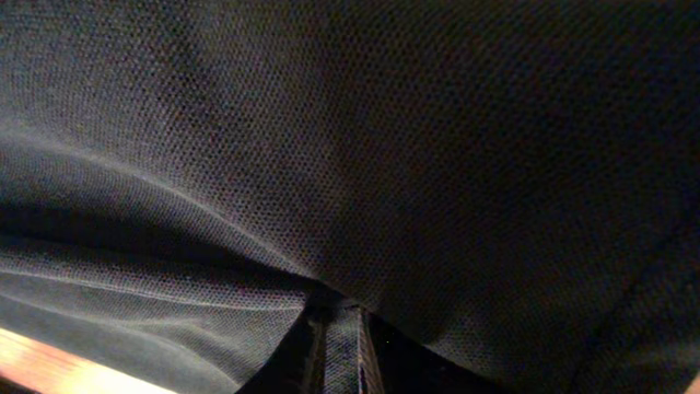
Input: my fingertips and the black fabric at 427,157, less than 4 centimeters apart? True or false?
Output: False.
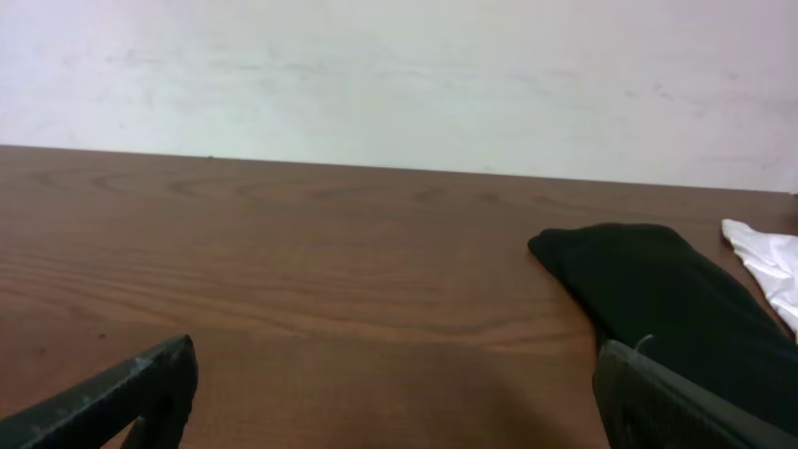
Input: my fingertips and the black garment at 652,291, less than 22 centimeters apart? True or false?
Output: False.
